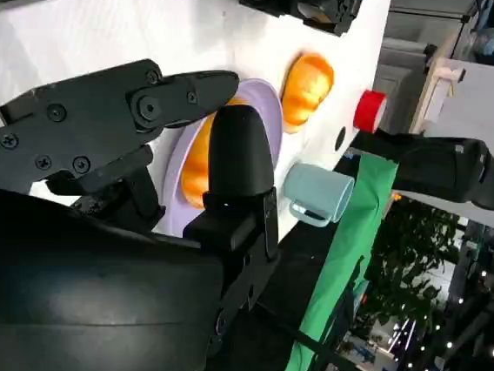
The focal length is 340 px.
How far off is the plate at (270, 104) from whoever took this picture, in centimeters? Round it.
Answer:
37
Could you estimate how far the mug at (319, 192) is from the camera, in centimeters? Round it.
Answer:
52
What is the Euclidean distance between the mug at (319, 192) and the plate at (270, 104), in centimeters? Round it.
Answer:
20
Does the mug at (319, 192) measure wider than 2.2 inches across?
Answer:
yep
